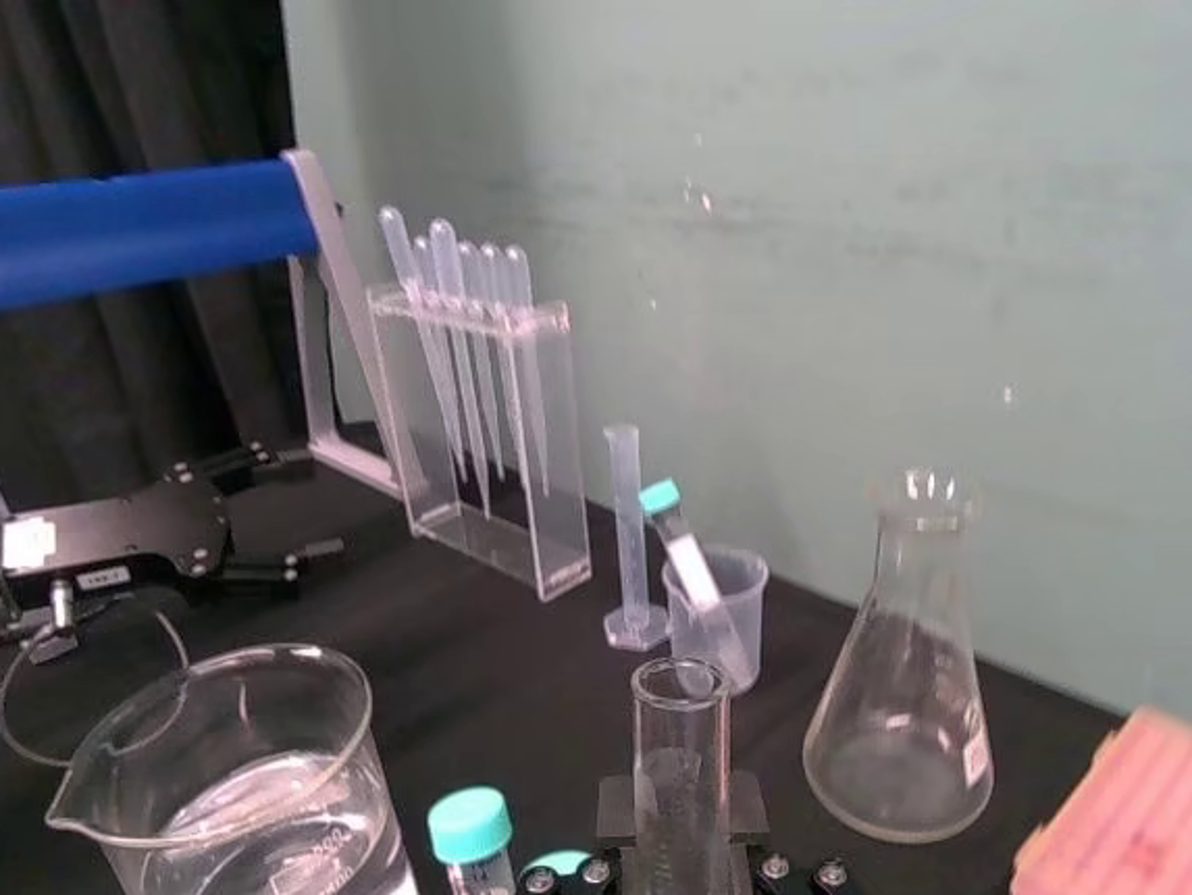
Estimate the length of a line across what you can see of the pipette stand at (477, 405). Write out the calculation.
True size ≈ 19.1 cm
Edges: (468, 300), (491, 566)
Size in the image = √((491 - 468)² + (566 - 300)²) = 267 px
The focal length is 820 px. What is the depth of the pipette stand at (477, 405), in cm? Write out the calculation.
Depth = focal length × true size / size in the image = 820 × 19.1 / 267 = 58.7 cm
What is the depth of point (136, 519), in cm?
40.8
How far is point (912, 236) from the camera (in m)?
0.676
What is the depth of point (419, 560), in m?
0.608
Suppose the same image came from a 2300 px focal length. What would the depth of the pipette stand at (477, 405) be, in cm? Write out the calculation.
Depth = focal length × true size / size in the image = 2300 × 19.1 / 267 = 164.5 cm
